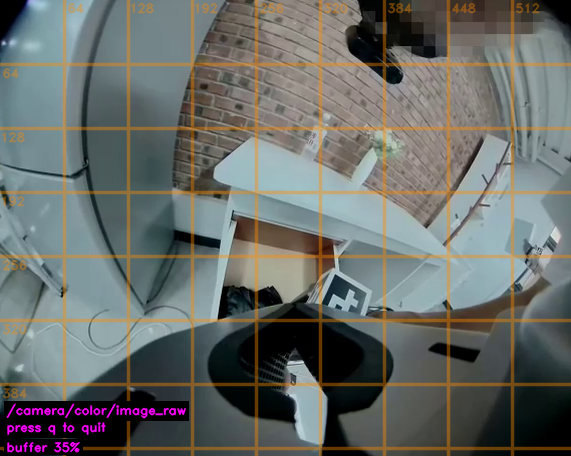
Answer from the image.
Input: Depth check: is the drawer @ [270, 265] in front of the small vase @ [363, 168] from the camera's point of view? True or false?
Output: true
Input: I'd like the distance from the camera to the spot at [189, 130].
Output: around 0.580 metres
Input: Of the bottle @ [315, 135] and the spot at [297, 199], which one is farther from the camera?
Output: the bottle @ [315, 135]
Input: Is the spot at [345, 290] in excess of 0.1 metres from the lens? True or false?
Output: true
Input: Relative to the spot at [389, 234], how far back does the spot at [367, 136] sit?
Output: around 0.379 metres
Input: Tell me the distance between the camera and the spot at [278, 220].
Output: around 0.320 metres
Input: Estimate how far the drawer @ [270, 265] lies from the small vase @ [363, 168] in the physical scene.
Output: around 0.631 metres
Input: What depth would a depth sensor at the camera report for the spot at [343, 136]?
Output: around 0.696 metres
